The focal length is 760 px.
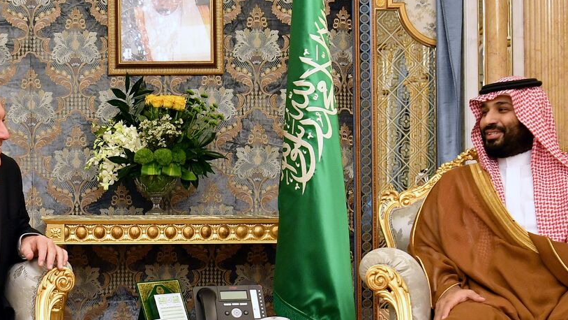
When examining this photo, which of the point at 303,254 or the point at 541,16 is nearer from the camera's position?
the point at 303,254

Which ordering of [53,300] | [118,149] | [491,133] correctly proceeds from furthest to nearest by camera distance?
[118,149]
[491,133]
[53,300]

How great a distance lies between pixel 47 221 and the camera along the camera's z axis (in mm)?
3772

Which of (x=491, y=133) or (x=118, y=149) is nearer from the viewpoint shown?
(x=491, y=133)

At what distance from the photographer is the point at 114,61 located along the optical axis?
13.8 ft

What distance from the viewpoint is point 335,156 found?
3259 millimetres

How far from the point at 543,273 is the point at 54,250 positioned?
6.00 feet

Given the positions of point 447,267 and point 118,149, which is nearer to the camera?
point 447,267

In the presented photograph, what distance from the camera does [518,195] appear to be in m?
3.21

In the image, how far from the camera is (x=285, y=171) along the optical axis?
3.34 meters

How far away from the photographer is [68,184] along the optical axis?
423 cm

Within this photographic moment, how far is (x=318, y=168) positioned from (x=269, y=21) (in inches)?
53.9

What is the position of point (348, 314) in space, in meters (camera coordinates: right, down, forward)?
(0.26, 0.63, 3.18)

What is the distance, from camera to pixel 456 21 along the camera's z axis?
4.21m

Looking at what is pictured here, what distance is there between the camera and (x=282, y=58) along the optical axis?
14.2ft

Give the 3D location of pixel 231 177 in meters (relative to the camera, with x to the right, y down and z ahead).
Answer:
(-0.30, 0.10, 4.30)

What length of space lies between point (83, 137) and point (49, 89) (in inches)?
13.0

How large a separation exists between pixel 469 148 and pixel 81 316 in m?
2.31

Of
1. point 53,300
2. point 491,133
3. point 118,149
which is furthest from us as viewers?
point 118,149

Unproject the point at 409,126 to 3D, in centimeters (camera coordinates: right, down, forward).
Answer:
(70, -19, 429)

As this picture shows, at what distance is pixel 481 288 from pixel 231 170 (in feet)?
5.70

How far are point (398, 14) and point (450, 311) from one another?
6.59 feet

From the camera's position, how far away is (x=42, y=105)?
4207 millimetres
